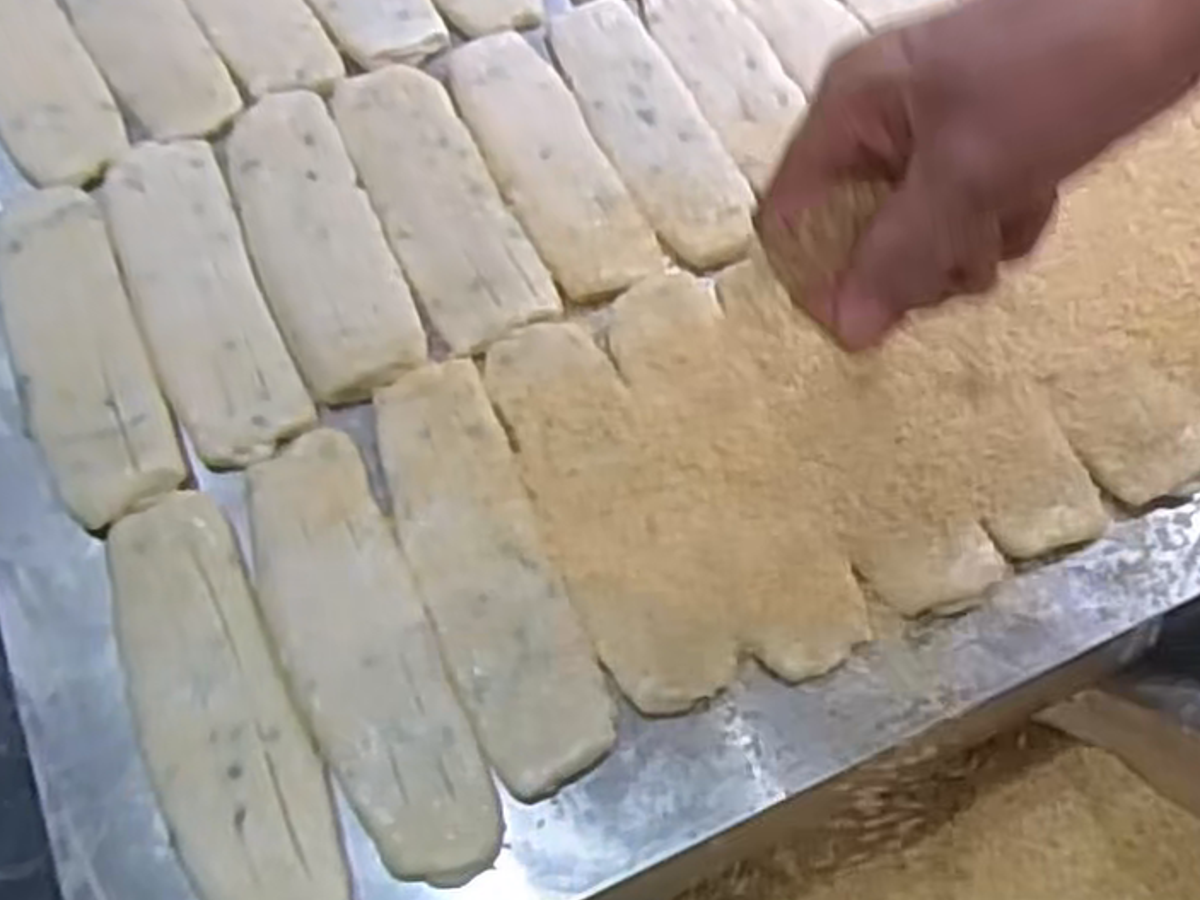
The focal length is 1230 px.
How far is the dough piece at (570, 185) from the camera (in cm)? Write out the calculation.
Endpoints: (476, 40), (623, 291)
True size ≈ 13.8 cm
Size in pixels = √((623 - 476)² + (291 - 40)²) = 291 px
Distance from the camera = focal length × true size / size in pixels = 1230 × 13.8 / 291 = 58.3 cm
